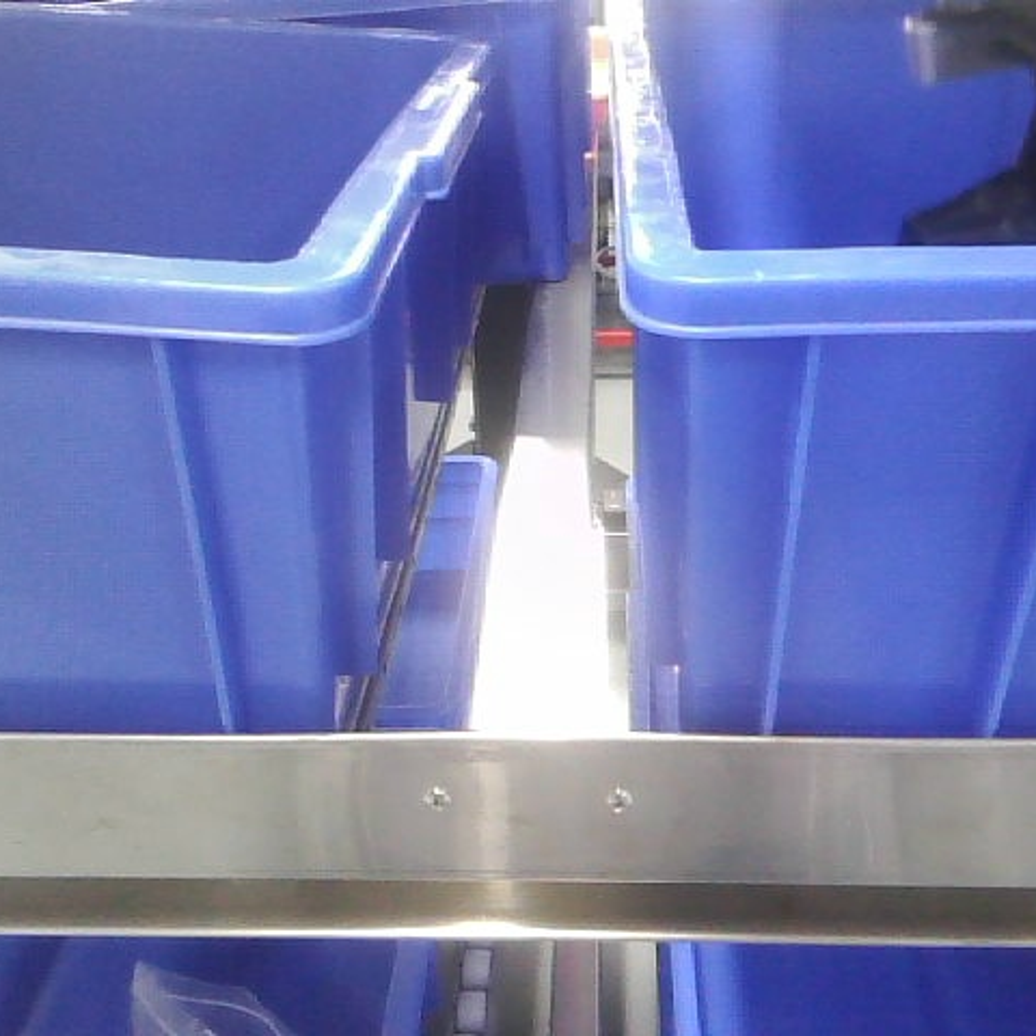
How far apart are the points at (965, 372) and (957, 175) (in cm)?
47.6
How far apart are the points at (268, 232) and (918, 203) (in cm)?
40.7
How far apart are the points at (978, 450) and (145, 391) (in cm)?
21.8
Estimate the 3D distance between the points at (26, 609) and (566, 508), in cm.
20.2
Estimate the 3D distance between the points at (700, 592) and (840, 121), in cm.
47.1
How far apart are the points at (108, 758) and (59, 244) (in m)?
0.374
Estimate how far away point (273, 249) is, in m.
0.585
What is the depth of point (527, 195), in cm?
60.9
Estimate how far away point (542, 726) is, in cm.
33.0
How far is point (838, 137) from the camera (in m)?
0.672
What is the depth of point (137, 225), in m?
0.586
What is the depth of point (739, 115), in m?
0.665
